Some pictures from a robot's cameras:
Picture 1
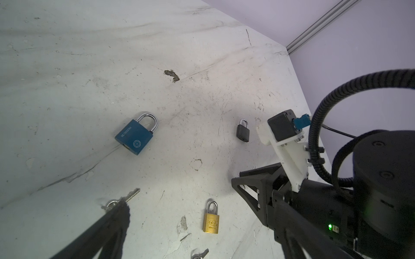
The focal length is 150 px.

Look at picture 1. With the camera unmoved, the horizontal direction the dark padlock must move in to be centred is right.
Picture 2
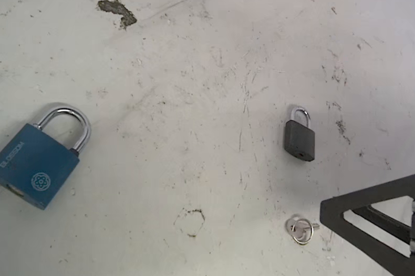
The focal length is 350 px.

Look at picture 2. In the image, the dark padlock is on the left.
